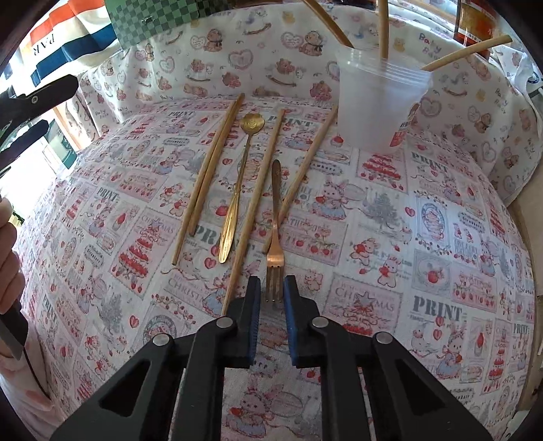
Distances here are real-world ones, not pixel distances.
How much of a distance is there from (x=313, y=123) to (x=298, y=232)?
14.7cm

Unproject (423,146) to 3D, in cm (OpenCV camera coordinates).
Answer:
(19.1, -10.3, 19.5)

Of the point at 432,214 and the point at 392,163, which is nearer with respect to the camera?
the point at 432,214

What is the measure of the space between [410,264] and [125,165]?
331 mm

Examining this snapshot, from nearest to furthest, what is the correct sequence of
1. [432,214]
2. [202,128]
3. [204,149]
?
1. [432,214]
2. [204,149]
3. [202,128]

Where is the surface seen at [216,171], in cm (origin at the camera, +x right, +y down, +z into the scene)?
(-5.3, -5.4, 18.8)

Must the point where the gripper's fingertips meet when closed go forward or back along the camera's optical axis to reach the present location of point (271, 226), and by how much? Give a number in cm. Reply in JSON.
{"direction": "forward", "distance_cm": 2.5}

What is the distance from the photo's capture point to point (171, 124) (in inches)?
9.93

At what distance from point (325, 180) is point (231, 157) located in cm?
9.4

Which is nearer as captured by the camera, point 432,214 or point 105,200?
point 432,214

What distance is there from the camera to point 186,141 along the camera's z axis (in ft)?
0.730

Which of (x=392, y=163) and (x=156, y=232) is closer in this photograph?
(x=156, y=232)

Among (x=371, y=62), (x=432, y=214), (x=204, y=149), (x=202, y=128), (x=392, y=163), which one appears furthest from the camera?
(x=202, y=128)

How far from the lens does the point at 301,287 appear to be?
0.130m

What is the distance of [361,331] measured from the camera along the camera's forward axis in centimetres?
11.2

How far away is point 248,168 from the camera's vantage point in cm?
18.7

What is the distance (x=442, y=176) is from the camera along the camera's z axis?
0.559 ft

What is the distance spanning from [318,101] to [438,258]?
24.6 centimetres

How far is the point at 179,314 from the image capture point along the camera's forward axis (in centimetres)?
12.5

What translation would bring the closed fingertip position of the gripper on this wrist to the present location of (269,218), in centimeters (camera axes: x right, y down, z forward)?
(-0.3, -4.4, 2.9)

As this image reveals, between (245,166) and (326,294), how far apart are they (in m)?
0.133

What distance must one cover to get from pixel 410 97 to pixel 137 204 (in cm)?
27.5

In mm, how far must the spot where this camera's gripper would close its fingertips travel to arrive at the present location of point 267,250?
26

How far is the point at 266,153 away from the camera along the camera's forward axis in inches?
7.52

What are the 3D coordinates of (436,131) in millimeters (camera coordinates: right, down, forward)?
(238, -140, 206)

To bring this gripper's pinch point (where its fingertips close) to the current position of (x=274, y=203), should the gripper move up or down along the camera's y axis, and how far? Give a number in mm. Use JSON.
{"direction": "up", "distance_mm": 56}

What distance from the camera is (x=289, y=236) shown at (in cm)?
14.9
